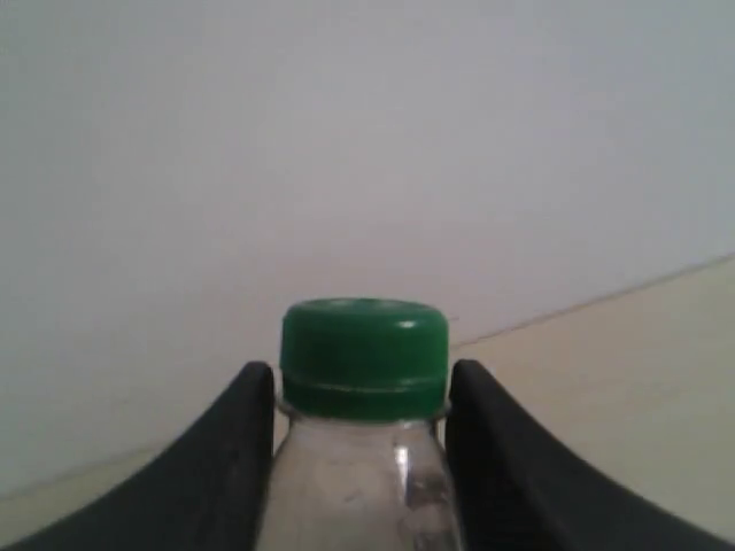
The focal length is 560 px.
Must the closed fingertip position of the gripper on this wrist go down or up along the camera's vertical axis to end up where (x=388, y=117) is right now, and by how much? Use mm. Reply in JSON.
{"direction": "up", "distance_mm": 128}

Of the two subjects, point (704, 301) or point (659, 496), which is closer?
point (659, 496)

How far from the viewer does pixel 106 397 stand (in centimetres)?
58.4

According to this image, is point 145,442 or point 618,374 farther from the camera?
point 145,442

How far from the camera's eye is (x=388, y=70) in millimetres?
379

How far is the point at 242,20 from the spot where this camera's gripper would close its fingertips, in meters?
0.297

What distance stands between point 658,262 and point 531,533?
20.18 inches

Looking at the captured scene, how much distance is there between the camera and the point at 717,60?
0.396 meters

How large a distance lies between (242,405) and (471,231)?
39.7cm

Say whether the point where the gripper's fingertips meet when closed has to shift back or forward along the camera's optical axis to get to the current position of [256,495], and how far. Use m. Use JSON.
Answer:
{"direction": "back", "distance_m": 0.024}

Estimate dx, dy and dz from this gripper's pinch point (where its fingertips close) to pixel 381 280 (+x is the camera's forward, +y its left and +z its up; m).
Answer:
(0.382, -0.015, 0.007)

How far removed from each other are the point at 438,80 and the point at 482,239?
0.492ft

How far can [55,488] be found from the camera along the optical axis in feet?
2.240

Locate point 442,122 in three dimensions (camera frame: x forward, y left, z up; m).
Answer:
(0.408, -0.055, 0.094)

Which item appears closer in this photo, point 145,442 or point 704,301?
point 704,301

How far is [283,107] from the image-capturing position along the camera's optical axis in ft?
1.277

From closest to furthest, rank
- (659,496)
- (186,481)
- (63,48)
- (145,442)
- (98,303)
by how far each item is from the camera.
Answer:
(186,481), (63,48), (659,496), (98,303), (145,442)

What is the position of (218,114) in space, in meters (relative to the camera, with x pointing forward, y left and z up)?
(0.389, 0.101, 0.095)

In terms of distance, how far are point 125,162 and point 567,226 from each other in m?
0.353

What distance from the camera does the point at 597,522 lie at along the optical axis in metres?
0.065

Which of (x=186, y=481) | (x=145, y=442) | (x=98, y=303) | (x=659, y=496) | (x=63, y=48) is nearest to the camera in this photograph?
(x=186, y=481)

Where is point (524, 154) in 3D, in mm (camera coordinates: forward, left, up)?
(431, -120, 75)

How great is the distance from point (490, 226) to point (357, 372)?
0.403m

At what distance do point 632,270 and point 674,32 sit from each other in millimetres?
218

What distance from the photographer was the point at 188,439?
3.39 inches

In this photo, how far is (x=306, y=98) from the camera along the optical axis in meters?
0.386

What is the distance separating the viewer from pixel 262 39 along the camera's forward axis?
1.175 feet
